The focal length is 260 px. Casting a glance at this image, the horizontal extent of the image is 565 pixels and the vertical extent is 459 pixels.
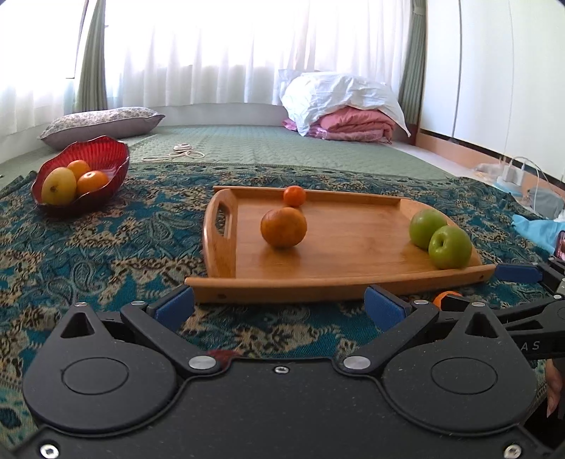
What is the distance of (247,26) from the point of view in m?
1.322

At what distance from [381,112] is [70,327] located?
5.274ft

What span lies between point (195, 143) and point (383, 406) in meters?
1.017

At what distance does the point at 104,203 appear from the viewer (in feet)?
1.245

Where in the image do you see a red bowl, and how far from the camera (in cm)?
[83, 177], 36.7 cm

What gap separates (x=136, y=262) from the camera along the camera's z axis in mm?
260

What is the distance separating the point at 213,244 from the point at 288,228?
0.081 m

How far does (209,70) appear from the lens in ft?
4.671

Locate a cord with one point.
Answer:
(184, 153)

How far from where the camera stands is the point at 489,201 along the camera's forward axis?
62.4 centimetres

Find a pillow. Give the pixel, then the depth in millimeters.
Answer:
(102, 122), 995 millimeters

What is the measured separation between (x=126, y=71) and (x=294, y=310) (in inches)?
71.69

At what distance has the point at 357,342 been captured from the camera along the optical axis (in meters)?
0.192

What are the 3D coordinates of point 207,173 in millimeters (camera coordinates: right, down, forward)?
(-166, -112, 576)

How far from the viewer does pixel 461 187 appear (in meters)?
0.719

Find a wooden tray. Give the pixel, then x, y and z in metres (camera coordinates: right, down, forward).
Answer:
(335,261), at (0.063, 0.045, 0.295)

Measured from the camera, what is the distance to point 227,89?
150.6cm

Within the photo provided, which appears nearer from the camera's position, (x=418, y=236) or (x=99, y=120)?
(x=418, y=236)

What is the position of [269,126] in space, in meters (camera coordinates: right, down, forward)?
(-0.070, -0.626, 1.654)

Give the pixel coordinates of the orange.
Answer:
(439,300)

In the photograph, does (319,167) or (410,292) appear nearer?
(410,292)

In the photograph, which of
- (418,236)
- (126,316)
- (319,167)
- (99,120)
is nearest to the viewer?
(126,316)
